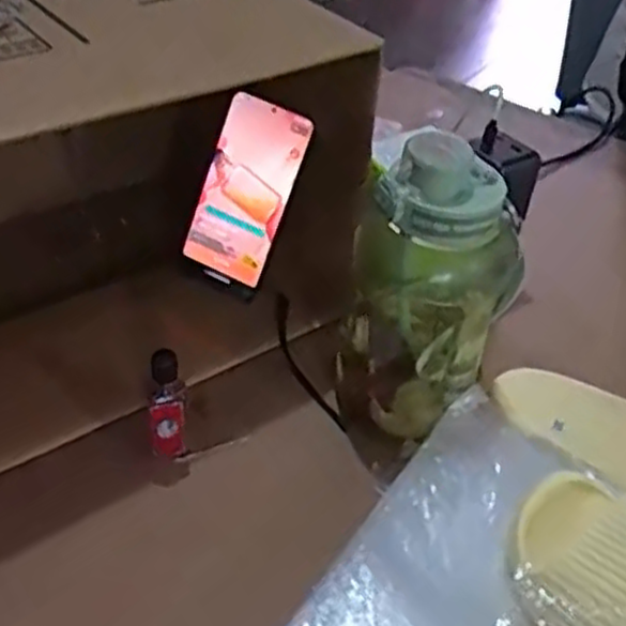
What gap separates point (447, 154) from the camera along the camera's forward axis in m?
0.51

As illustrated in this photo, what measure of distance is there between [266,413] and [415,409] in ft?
0.37

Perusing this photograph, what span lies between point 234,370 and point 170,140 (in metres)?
0.24

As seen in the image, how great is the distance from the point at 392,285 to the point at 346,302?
0.429 ft

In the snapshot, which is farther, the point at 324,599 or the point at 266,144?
the point at 266,144

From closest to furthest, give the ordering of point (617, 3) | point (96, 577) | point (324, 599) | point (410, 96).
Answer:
point (324, 599)
point (96, 577)
point (410, 96)
point (617, 3)

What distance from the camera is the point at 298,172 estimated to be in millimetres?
640

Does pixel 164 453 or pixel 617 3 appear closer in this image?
pixel 164 453

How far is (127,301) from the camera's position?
0.66 m

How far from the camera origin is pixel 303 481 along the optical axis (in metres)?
0.58

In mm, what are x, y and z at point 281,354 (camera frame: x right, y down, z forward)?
(-25, 33, 662)

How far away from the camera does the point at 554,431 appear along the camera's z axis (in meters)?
0.61

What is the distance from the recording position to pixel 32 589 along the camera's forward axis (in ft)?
1.67

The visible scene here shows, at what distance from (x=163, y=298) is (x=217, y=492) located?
6.97 inches

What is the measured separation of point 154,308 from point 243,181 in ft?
0.41

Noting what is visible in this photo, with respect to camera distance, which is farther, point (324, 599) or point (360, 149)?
point (360, 149)

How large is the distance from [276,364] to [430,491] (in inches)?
6.91

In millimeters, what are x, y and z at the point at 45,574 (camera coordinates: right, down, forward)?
(-168, 164, 517)

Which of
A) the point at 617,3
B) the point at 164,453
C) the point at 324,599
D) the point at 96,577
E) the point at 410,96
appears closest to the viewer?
the point at 324,599

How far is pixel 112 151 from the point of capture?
2.399 feet

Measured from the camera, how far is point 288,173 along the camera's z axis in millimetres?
641

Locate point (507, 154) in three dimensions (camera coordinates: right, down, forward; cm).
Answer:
(16.0, -13.1, 68.9)

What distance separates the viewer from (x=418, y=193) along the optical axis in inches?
19.77
